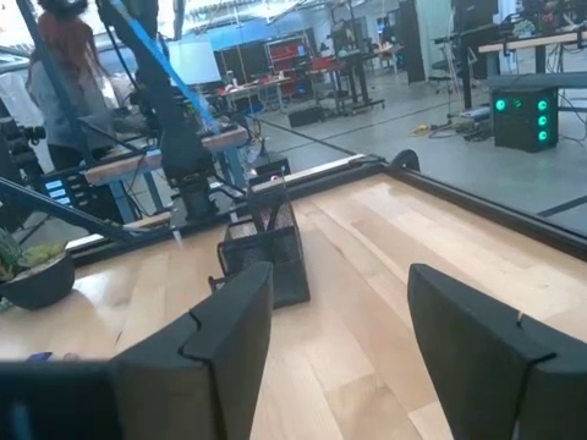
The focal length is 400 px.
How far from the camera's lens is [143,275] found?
61.2 centimetres

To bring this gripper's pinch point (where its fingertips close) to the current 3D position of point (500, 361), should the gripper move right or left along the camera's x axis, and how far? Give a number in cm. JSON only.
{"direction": "right", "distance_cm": 2.0}

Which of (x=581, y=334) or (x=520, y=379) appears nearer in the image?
(x=520, y=379)

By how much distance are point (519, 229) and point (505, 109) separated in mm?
3048

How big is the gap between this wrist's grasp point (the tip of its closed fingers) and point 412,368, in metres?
0.243

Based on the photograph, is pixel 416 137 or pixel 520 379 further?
pixel 416 137

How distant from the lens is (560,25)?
2731 millimetres

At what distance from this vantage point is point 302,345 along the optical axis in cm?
37.4

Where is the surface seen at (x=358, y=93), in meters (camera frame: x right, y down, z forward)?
(0.770, -1.486, 4.620)

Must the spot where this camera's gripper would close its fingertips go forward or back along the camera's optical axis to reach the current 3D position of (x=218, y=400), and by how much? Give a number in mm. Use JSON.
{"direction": "back", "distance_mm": 42}

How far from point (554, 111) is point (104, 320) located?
128.06 inches

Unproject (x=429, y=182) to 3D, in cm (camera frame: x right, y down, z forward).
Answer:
(22.5, -6.2, 64.4)

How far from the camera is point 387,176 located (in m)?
0.757

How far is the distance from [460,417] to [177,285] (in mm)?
516

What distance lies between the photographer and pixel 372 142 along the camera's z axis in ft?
12.057

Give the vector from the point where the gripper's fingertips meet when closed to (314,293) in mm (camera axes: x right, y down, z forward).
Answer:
(10, 65, 340)

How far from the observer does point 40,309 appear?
58.8cm

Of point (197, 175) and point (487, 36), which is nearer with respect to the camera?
point (197, 175)

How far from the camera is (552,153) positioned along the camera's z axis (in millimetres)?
2771

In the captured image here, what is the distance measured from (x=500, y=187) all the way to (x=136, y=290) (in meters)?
2.447

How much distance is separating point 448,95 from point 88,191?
389.0cm

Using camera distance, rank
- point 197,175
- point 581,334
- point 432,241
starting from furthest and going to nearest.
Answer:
point 197,175, point 432,241, point 581,334

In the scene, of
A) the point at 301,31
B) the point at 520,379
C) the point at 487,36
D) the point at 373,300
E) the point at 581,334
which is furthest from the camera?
the point at 301,31

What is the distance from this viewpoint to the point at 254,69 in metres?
4.326

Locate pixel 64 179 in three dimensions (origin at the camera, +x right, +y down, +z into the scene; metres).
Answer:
(-1.059, -0.190, 1.861)

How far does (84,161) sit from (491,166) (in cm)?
259.2

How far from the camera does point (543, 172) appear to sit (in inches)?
98.58
